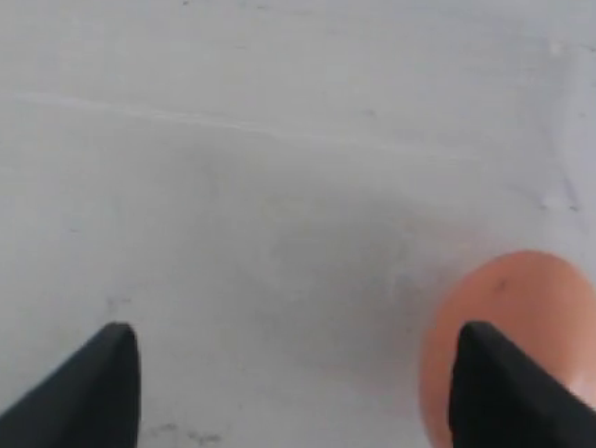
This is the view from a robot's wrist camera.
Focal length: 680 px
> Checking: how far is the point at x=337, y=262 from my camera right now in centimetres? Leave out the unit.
20.2
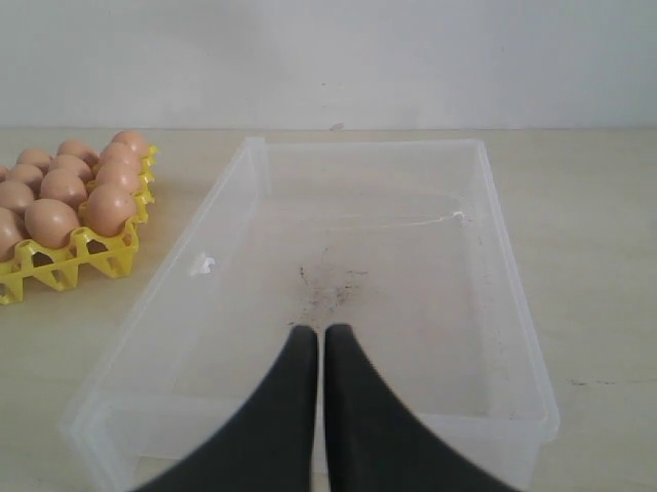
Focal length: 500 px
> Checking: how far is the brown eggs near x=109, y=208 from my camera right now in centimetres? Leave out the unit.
47.0
